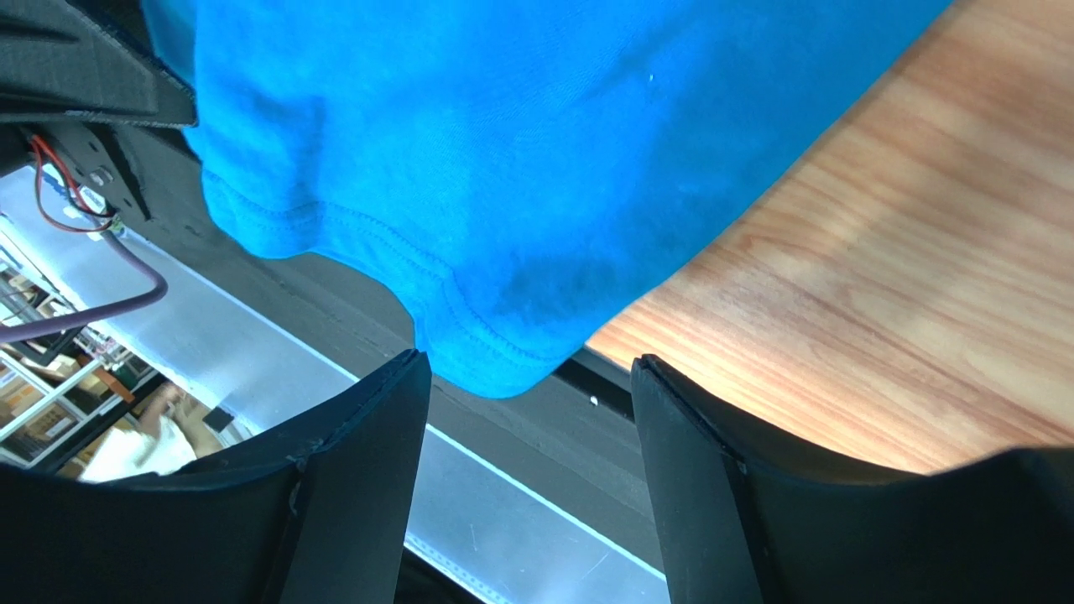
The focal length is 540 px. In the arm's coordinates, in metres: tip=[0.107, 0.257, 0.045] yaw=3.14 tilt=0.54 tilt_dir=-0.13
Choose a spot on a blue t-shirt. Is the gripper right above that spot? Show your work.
Blue t-shirt: pixel (508, 149)
Going straight down, the gripper lands at: (557, 322)
Gap right in the picture ≈ -0.023 m
Gap up in the picture ≈ 0.044 m
Picture right, in the arm's axes = (cos(yaw), sin(yaw)) = (cos(3.14), sin(3.14)) = (-1.000, 0.002)
Picture up, in the arm's axes = (-sin(yaw), cos(yaw)) = (-0.002, -1.000)
Move = gap right * picture right + gap up * picture up = -0.023 * (-1.000, 0.002) + 0.044 * (-0.002, -1.000) = (0.023, -0.044) m
New position = tip + move = (0.107, 0.257) + (0.023, -0.044) = (0.130, 0.213) m
Length of the move = sqrt(0.023^2 + (-0.044)^2) = 0.050 m
Lined up (within 0.02 m)? 0.050 >= 0.02, so no
